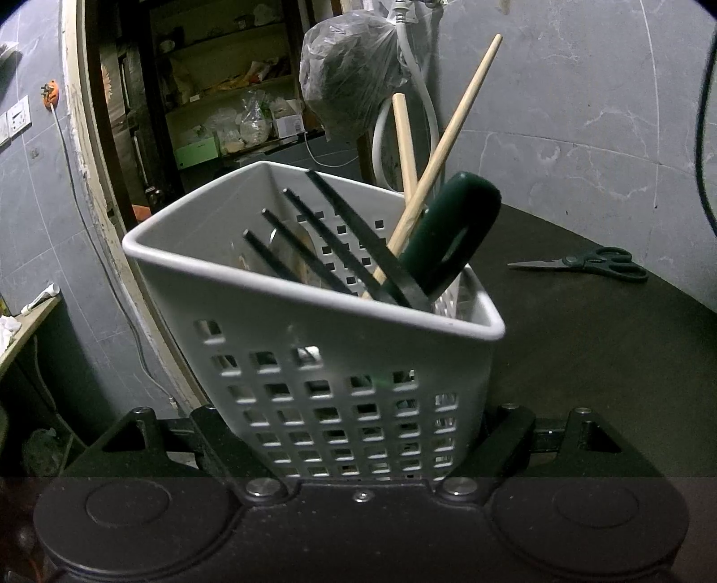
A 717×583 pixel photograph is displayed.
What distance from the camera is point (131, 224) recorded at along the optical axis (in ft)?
2.403

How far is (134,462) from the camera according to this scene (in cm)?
5.8

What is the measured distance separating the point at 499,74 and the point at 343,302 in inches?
24.70

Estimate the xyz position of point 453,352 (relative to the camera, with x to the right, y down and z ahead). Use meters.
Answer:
(0.019, 0.009, 0.068)

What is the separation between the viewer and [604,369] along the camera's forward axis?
0.216 m

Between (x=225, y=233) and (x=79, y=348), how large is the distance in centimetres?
99.2

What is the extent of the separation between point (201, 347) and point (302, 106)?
2060 millimetres

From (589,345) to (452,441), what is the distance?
0.234 m

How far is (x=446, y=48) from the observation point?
0.548m

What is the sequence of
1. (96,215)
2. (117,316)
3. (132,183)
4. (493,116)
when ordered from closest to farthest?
(493,116) < (96,215) < (117,316) < (132,183)

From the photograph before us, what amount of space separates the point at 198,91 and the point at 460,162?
1662 mm

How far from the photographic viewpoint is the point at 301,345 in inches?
2.65

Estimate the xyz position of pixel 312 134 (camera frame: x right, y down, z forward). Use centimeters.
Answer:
(-18.3, -63.6, 108.7)

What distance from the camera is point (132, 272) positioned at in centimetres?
71.7

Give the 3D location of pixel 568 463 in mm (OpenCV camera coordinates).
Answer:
(47, 35, 60)

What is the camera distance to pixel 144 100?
103.2cm

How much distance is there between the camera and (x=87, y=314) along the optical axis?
2.255ft

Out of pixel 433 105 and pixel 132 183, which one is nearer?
pixel 433 105

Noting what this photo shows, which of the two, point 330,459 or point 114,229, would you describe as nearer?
point 330,459

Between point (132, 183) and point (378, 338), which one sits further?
point (132, 183)

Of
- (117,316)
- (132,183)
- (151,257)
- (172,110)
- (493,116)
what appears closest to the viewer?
(151,257)

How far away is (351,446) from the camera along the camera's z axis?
86 millimetres

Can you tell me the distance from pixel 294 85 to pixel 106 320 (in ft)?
5.439
